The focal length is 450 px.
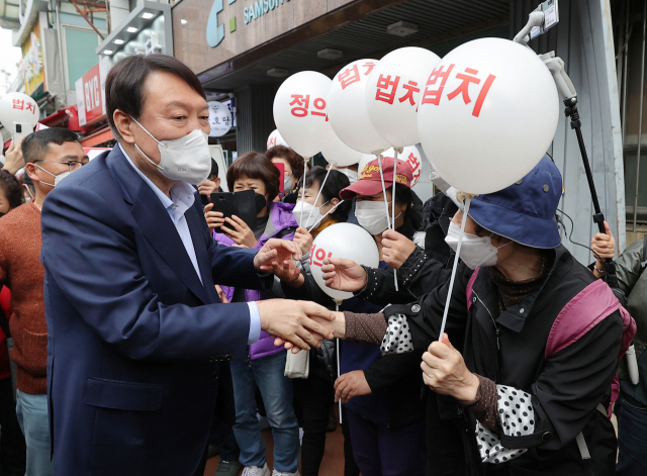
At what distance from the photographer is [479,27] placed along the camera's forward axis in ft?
18.8

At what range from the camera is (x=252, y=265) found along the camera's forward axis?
1.94 meters

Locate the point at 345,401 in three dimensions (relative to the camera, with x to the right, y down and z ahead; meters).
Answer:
(0.11, 0.79, 2.17)

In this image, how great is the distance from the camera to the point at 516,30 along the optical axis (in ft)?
15.3

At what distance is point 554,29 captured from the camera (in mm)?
4258

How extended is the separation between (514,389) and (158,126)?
4.67ft

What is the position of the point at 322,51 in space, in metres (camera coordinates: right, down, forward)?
(-0.01, -2.99, 7.16)

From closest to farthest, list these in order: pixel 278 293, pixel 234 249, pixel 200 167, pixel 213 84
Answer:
pixel 200 167, pixel 234 249, pixel 278 293, pixel 213 84

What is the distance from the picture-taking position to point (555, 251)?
150cm

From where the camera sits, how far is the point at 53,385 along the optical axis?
4.85 feet

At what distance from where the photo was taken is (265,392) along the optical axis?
9.86 ft

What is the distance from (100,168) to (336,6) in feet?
16.4

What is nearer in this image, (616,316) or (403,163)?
(616,316)

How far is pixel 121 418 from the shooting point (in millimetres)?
1390

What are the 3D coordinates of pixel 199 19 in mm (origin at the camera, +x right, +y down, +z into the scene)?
(-2456, -4331, 8883)

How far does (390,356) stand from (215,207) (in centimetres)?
148

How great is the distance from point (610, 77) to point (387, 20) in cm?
316

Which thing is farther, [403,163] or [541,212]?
[403,163]

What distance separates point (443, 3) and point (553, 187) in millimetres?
4555

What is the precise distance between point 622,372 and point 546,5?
2050mm

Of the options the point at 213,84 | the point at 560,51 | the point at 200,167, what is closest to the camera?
the point at 200,167

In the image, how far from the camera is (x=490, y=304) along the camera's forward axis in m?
1.59
